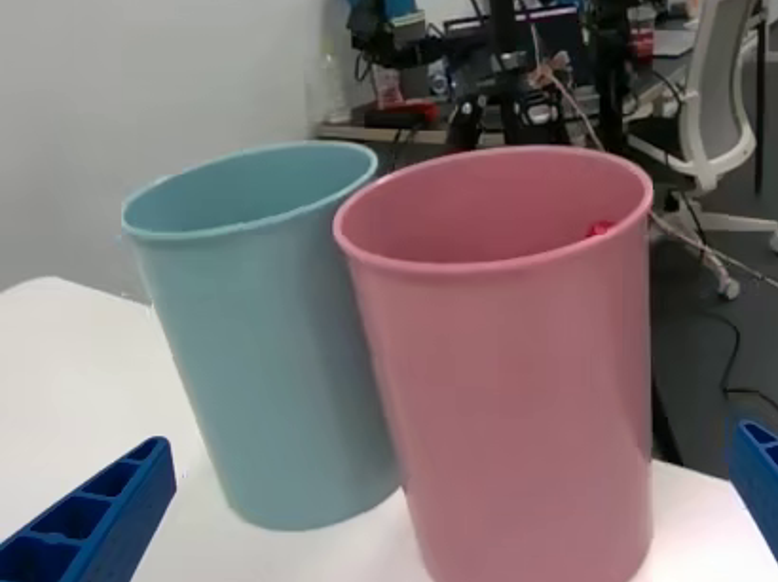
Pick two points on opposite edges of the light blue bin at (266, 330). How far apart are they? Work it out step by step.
Physical size ≈ 26.4 cm
Edge pixels: (246, 152), (273, 530)
Size in pixels = √((273 - 246)² + (530 - 152)²) = 379 px
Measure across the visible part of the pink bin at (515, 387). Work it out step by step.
Physical size ≈ 13.9 cm
Edge pixels: (376, 381), (648, 381)
Size in pixels = 648 - 376 = 272 px
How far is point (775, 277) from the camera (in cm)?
233.0
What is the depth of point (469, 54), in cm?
127.0
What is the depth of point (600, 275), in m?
0.329
